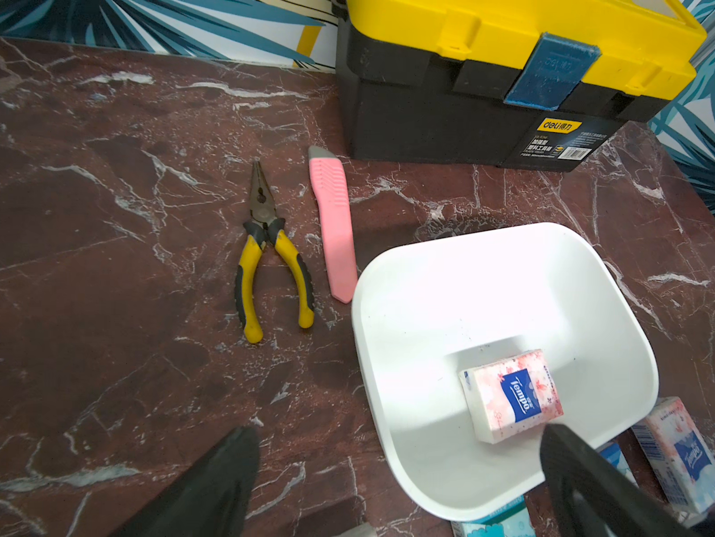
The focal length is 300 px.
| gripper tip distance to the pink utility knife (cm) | 26.2 |
